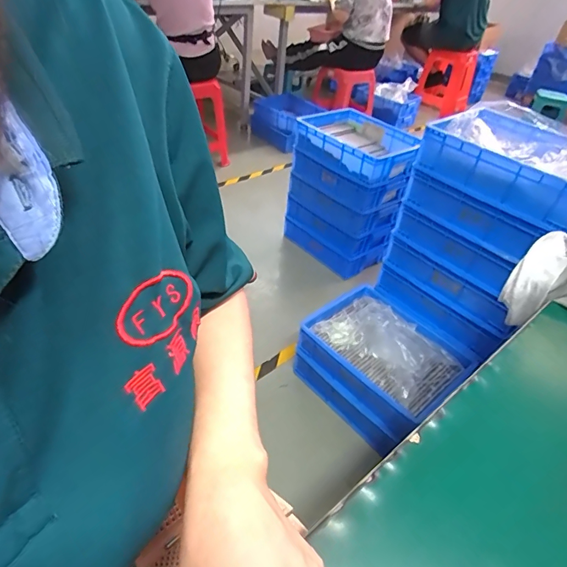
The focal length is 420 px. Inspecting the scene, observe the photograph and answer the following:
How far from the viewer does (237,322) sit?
1.106ft

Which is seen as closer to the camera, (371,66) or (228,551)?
(228,551)

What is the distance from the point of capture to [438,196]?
1008 mm

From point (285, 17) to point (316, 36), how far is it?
23.8 cm

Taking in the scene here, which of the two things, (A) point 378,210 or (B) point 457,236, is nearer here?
(B) point 457,236

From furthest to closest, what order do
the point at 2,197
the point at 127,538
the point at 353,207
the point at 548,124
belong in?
the point at 353,207, the point at 548,124, the point at 127,538, the point at 2,197

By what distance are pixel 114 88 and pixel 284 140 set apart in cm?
225.0

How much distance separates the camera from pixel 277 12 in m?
2.076

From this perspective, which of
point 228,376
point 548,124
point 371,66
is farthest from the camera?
point 371,66

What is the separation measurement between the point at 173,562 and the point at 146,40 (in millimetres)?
399

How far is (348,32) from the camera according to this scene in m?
2.139

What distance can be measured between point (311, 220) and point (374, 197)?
0.977ft

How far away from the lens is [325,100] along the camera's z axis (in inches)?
102.44

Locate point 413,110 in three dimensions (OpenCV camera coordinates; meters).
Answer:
(0.815, -1.088, 2.617)

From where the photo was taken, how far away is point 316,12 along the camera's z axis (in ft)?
7.432

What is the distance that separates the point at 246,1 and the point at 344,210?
1370 millimetres

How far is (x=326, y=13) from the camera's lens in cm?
224.2

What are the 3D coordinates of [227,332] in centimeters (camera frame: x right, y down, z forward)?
(-4.3, 3.8, 32.0)

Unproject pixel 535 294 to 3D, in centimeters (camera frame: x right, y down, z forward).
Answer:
(29.3, 1.3, 48.5)

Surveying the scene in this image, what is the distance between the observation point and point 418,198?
1044 mm

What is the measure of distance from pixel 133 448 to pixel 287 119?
7.609ft

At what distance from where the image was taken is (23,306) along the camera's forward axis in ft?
0.517
